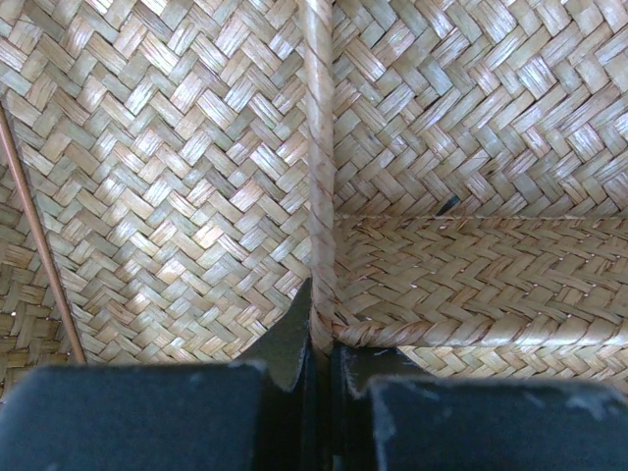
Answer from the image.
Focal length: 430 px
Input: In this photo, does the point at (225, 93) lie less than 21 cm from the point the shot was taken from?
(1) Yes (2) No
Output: (1)
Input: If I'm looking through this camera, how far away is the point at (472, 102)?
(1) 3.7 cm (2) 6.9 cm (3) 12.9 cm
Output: (3)
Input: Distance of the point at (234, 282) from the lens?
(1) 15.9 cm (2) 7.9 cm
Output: (1)
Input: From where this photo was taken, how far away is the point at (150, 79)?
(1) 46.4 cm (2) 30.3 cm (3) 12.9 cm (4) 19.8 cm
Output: (3)
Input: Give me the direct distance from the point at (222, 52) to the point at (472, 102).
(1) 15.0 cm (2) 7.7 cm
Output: (2)
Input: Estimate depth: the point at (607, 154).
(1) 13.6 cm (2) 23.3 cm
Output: (1)
